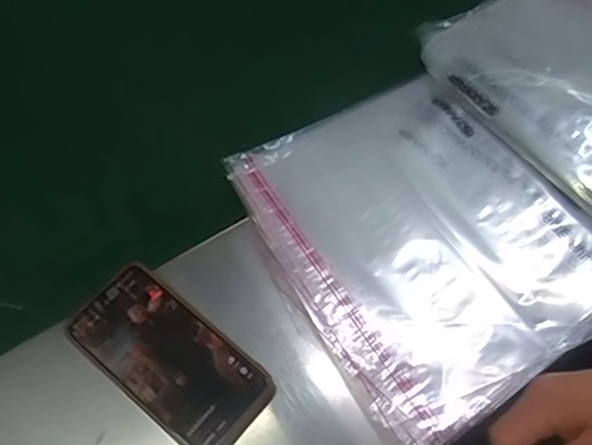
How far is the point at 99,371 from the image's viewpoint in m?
0.443

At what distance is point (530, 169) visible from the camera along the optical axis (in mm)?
472

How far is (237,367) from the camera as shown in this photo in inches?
16.78

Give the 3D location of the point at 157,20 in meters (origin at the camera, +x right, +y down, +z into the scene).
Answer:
(-0.172, -0.257, 0.786)

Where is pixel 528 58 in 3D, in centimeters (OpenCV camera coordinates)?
(20.8, -14.6, 49.3)

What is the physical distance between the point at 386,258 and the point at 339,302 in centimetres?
5.4

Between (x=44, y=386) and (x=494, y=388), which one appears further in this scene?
(x=44, y=386)

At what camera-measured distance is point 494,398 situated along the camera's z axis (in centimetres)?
39.2

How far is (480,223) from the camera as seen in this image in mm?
458

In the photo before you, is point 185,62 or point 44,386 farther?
point 185,62

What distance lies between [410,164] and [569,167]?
133 millimetres

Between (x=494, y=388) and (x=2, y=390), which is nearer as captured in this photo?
(x=494, y=388)

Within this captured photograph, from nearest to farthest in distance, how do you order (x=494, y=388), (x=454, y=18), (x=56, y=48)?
1. (x=494, y=388)
2. (x=454, y=18)
3. (x=56, y=48)

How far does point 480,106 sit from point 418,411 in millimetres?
273

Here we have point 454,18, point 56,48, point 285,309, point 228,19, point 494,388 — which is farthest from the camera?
point 56,48

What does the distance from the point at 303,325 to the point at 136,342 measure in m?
0.126

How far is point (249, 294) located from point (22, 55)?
55.8 cm

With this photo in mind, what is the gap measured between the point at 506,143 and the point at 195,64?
457mm

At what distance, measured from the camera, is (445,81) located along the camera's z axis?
520 mm

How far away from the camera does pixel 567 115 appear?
457 mm

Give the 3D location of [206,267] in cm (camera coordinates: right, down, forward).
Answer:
(-7.1, 3.8, 47.9)

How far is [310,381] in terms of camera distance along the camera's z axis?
1.380 ft

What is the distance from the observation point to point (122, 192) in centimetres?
85.6
